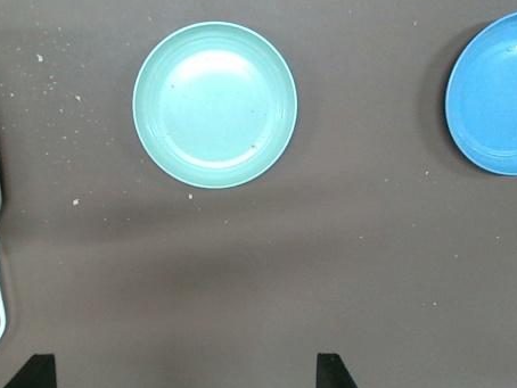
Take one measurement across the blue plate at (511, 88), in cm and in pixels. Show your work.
Real span ≈ 19.2 cm
Edge pixels: (510, 15), (510, 174)
Span in pixels = 174 - 15 = 159 px
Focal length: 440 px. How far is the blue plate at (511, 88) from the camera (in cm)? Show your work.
Depth = focal length × real span / span in pixels = 440 × 19.2 / 159 = 53.1 cm
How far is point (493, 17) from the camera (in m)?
0.531
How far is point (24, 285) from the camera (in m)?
0.609
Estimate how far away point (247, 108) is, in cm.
54.9
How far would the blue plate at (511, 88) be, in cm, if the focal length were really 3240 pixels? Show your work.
Depth = focal length × real span / span in pixels = 3240 × 19.2 / 159 = 391.2 cm
